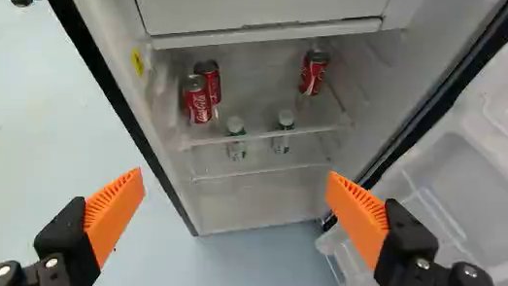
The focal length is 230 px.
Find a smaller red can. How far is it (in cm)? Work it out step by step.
Pixel: (207, 68)
Opposite edges: (202, 61), (221, 94)
Size in the image = sqrt((221 - 202)^2 + (94 - 61)^2) = 38 px
True size ≈ 9.1 cm
Distance from the camera = focal length * true size / size in the image = 230 * 9.1 / 38 = 55.1 cm
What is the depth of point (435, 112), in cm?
33.7
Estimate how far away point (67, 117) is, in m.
1.068
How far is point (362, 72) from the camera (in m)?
0.474
